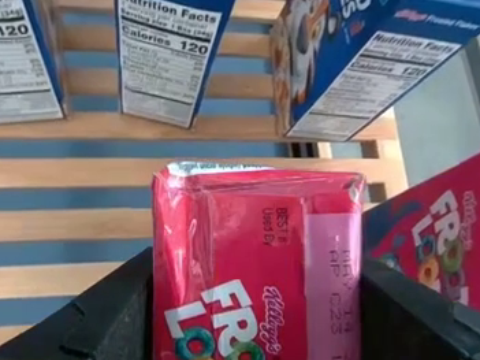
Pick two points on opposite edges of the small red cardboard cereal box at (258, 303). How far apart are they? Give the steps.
Actual span ≈ 4.0 cm
Edges: (153, 303), (357, 303)
Apparent span = 357 − 153 = 204 px
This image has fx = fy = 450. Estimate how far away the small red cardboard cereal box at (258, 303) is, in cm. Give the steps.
Depth = focal length × actual span ÷ apparent span = 450 × 4.0 ÷ 204 = 8.8 cm
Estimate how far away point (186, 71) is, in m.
0.188
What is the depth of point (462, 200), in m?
0.139
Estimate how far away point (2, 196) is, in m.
0.230
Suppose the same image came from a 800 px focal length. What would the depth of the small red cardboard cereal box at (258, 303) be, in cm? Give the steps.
Depth = focal length × actual span ÷ apparent span = 800 × 4.0 ÷ 204 = 15.7 cm
